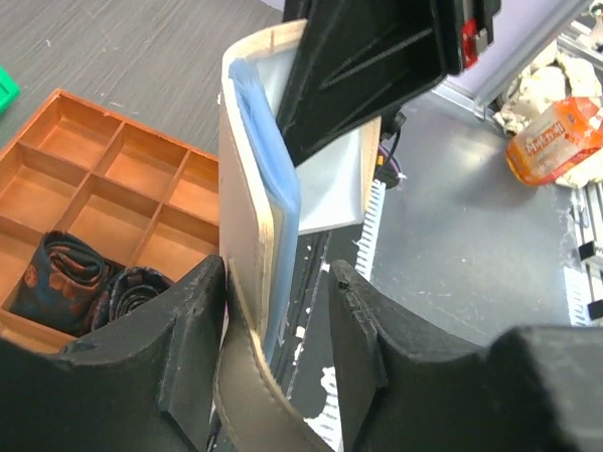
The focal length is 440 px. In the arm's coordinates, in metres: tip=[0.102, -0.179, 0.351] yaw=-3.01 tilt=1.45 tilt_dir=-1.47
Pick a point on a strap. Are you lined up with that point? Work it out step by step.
Strap: at (265, 426)
Where the gripper would land, going straight down: (169, 410)
Error right in the image: about -0.009 m, after correcting for the viewing angle (in raw pixels, the point is right of the landing spot)
Error up in the image: about -0.053 m
Image right, in the arm's axes = (cos(yaw), sin(yaw)) = (cos(-3.01), sin(-3.01)) = (-0.991, -0.131)
Image up, in the arm's axes = (-sin(yaw), cos(yaw)) = (0.131, -0.991)
Move = error right * image right + error up * image up = -0.009 * (-0.991, -0.131) + (-0.053) * (0.131, -0.991) = (0.002, 0.054) m
Target = tip + move = (0.102, -0.179) + (0.002, 0.054) = (0.104, -0.125) m
Distance to move = sqrt(0.002^2 + 0.054^2) = 0.054 m
Lined up (within 0.02 m)? 0.054 >= 0.02, so no
